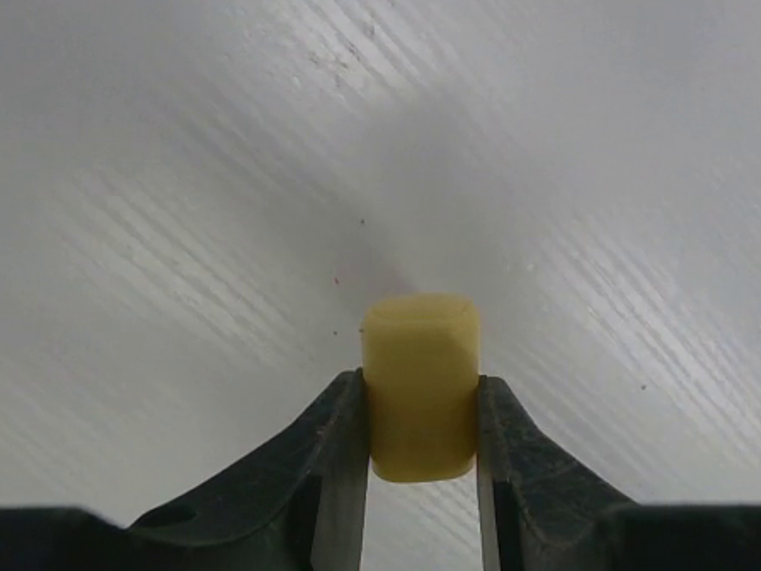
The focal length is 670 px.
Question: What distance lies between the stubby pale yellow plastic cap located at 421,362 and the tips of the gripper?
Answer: Approximately 1.7 centimetres

